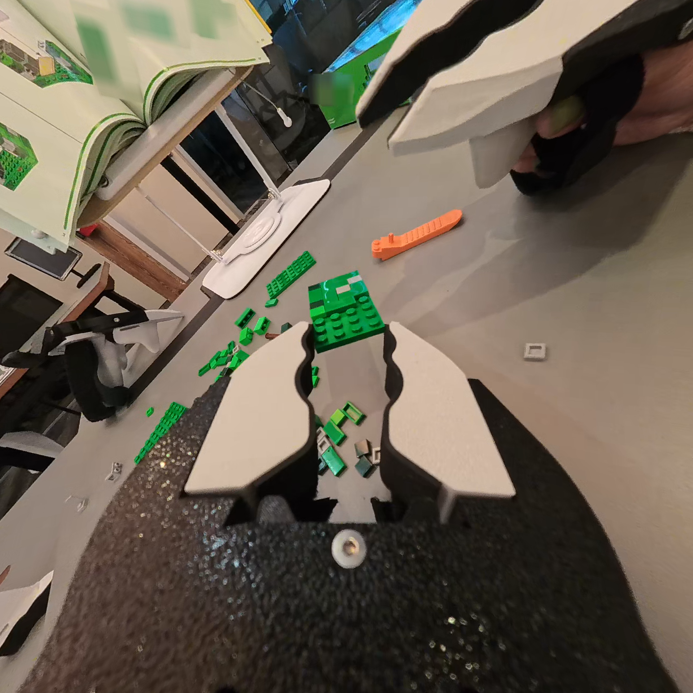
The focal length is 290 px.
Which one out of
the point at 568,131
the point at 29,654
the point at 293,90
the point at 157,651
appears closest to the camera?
the point at 157,651

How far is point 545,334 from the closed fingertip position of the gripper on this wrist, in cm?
9.6

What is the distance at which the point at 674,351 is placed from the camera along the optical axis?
11.1 cm

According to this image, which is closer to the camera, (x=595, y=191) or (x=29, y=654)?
(x=595, y=191)

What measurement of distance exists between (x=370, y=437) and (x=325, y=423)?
3.5cm

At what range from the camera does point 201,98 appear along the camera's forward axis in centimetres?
32.3

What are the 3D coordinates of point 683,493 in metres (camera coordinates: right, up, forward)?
(0.106, -0.046, 0.091)

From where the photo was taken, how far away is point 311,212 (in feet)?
1.312

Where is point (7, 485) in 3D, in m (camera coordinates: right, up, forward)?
(-3.372, -1.384, 2.891)

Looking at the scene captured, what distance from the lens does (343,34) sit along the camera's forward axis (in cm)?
307.9

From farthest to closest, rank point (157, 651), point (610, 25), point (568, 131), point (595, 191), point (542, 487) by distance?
point (595, 191)
point (568, 131)
point (610, 25)
point (542, 487)
point (157, 651)

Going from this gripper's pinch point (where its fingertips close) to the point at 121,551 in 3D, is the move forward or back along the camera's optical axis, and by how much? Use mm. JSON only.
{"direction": "back", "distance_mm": 92}

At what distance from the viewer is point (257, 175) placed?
11.971ft

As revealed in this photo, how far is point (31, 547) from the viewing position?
37.0 centimetres

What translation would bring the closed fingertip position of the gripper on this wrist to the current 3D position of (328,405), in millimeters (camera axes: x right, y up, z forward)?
(-13, -48, 48)

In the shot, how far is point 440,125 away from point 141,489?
0.142 metres

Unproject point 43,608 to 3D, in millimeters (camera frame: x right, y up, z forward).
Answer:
(-292, -253, 280)

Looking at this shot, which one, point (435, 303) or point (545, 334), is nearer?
point (545, 334)

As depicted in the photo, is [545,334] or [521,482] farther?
[545,334]

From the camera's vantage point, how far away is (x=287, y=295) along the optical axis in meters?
0.305

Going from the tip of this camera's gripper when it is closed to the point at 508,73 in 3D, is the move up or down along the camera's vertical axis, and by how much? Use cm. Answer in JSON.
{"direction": "up", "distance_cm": 7.9}

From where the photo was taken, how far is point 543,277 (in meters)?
0.158

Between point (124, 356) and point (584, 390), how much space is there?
1.775ft

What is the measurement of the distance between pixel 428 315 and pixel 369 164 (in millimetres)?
292

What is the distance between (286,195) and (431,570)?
0.540 m

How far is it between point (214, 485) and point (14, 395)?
6.460ft

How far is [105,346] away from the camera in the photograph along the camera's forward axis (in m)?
0.387
